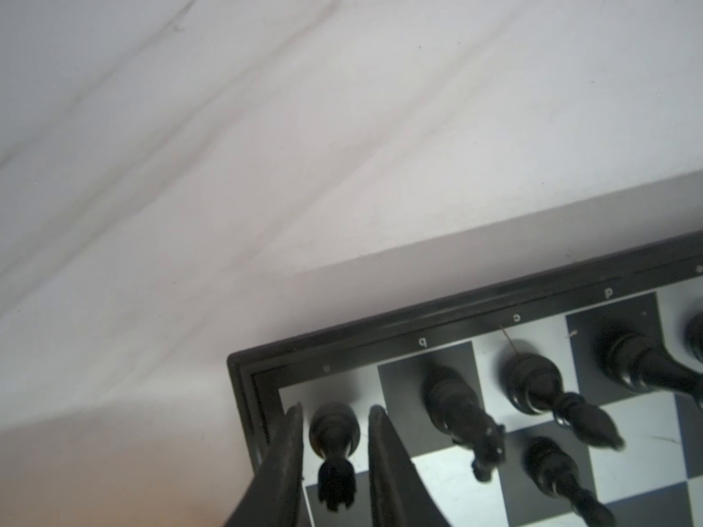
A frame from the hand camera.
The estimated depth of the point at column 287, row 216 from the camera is twelve centimetres.
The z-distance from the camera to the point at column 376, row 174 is twelve centimetres.
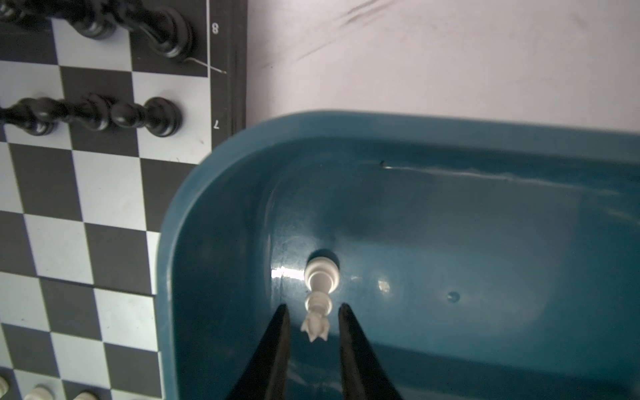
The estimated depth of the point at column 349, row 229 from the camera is twelve centimetres.
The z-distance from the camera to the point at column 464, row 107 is eleven centimetres.
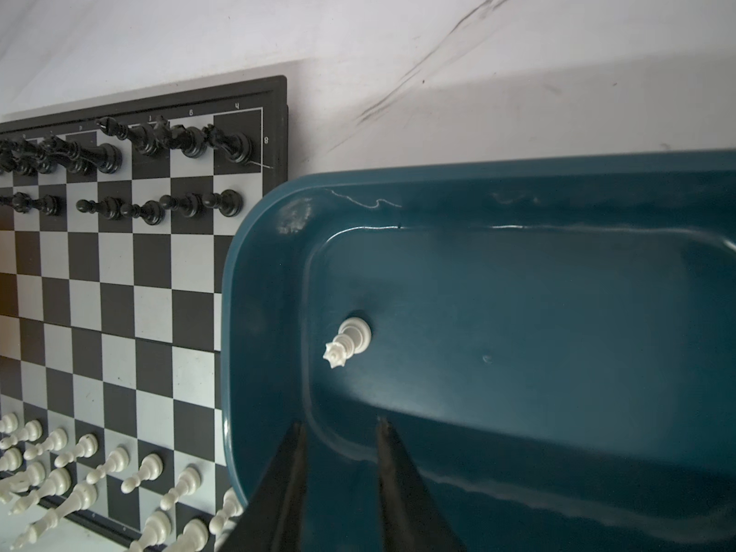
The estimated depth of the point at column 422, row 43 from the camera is seventeen centimetres.
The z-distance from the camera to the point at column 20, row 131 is twenty-three centimetres.
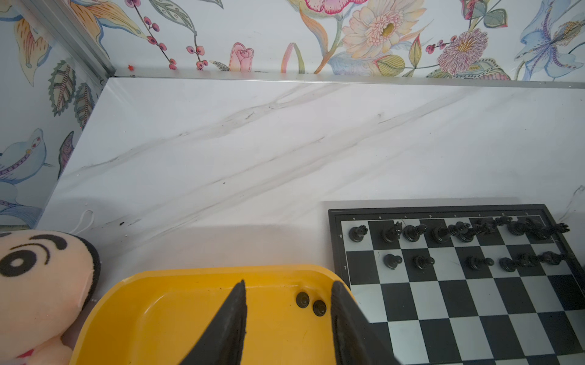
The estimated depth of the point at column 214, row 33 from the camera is thirty-eight centimetres.
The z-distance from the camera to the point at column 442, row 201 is thirty-one centimetres.
